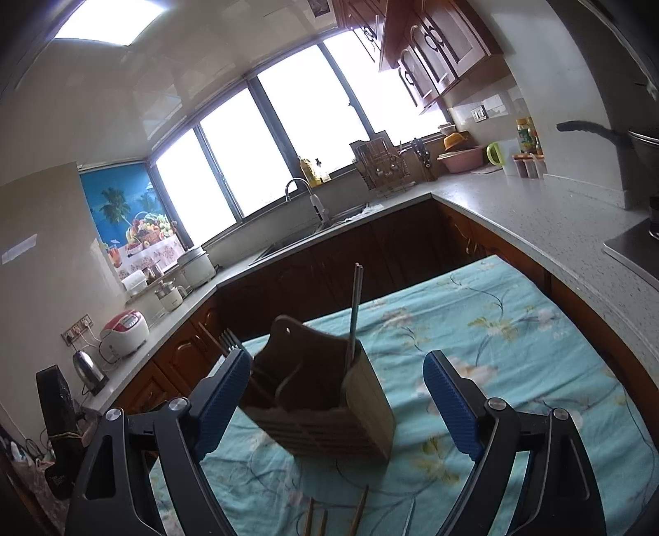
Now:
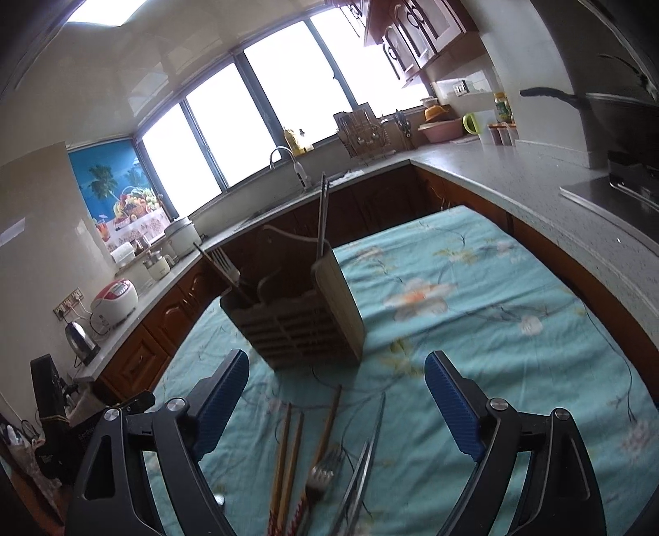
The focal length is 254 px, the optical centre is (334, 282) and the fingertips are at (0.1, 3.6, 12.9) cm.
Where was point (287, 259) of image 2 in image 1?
[309, 354]
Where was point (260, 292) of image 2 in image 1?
[279, 399]
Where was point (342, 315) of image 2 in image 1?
[372, 422]
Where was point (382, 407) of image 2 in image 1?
[412, 512]
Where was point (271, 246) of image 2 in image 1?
[289, 337]
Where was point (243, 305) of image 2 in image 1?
[259, 403]
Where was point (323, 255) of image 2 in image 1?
[355, 361]
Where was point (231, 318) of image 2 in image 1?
[246, 413]
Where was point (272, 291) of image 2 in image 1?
[293, 394]
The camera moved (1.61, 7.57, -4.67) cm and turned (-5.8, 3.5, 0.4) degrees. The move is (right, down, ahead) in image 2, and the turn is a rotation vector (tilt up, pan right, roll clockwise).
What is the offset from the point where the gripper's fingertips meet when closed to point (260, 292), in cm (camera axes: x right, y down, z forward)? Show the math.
Same point in image 1: (279, 399)
Lens distortion: too large to triangulate
Depth by eye ≈ 26.2 cm
Right of the camera ≈ -7.8 cm
Down from the camera ≈ 1.1 cm
From the fingertips = (right, down, depth) - fingertips = (-7.8, 1.1, 26.2) - (0.1, 3.6, 12.9) = (-7.9, -2.5, 13.3) cm
Between the fingers? no
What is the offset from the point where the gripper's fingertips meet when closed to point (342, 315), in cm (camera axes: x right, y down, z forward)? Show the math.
Same point in image 1: (372, 422)
Lens distortion: too large to triangulate
Depth by eye ≈ 27.2 cm
Right of the camera = (x - centre x) · depth / focal length = (342 - 334) · 27.2 / 254 = 0.9 cm
Down from the camera = (y - centre y) · depth / focal length = (315 - 282) · 27.2 / 254 = 3.5 cm
From the fingertips = (right, down, depth) - fingertips = (0.9, 3.5, 27.2) - (0.1, 3.6, 12.9) = (0.8, -0.1, 14.3) cm
Between the fingers? no
